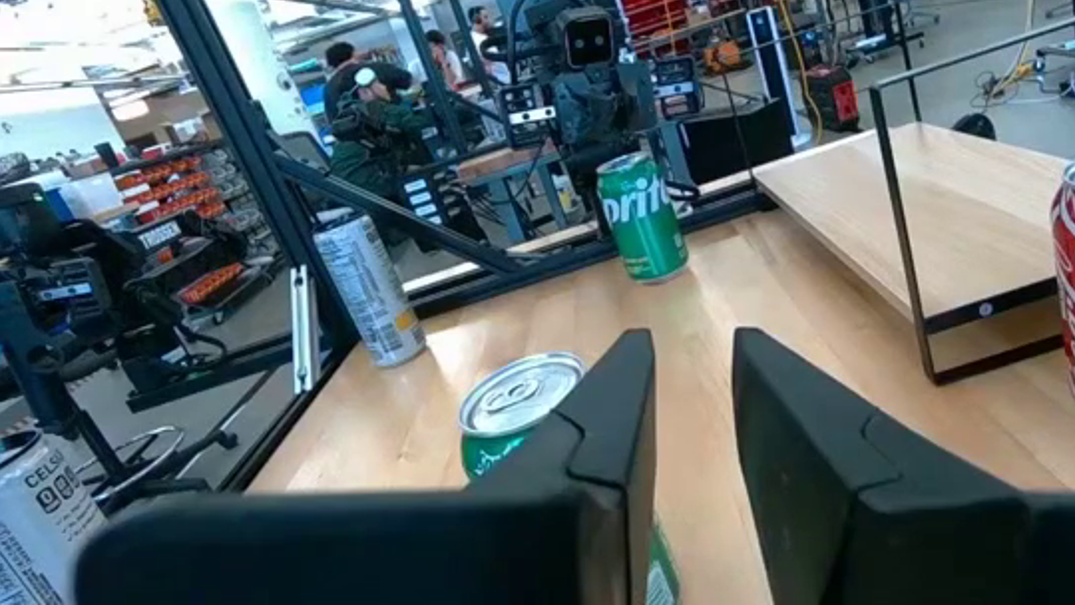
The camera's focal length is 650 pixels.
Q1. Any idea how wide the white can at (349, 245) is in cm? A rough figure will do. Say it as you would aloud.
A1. six centimetres

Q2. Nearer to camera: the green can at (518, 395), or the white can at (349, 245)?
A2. the green can

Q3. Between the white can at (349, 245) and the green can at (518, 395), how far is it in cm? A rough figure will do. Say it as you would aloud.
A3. forty-four centimetres

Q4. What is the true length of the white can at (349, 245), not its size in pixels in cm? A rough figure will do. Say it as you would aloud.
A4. sixteen centimetres

